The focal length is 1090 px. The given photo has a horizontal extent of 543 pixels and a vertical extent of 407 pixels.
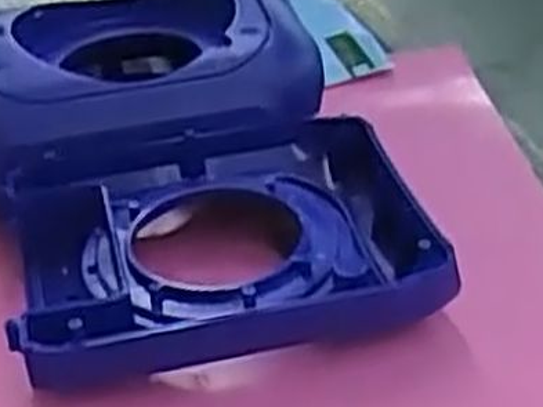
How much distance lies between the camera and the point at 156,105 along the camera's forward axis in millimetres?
664

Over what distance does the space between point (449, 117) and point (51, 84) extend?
0.911 feet

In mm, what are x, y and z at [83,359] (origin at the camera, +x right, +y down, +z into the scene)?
(-89, 74, 515)

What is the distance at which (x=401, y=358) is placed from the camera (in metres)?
0.56

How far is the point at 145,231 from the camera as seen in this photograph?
68.8cm

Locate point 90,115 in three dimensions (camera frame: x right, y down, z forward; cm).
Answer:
(-11.0, -5.4, 66.3)

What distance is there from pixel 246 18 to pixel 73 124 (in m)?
0.14

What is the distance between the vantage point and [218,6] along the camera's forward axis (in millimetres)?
753

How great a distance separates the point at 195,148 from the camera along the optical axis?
0.67 meters

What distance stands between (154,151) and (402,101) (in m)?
0.26

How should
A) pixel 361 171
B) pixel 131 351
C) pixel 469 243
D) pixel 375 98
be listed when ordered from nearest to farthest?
pixel 131 351, pixel 469 243, pixel 361 171, pixel 375 98

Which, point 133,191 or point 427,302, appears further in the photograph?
point 133,191

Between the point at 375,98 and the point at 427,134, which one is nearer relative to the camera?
the point at 427,134

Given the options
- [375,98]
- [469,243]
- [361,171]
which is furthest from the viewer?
[375,98]

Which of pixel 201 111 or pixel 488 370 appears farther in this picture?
pixel 201 111

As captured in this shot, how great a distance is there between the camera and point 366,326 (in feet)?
1.84

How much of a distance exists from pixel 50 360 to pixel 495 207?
28.5 centimetres

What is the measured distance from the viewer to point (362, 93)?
2.806 ft

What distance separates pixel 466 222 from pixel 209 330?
193 millimetres

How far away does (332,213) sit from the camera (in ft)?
2.08

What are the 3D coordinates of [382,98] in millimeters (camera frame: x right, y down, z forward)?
(87, -83, 858)

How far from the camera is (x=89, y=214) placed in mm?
639

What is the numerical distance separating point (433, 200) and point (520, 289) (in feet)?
0.30
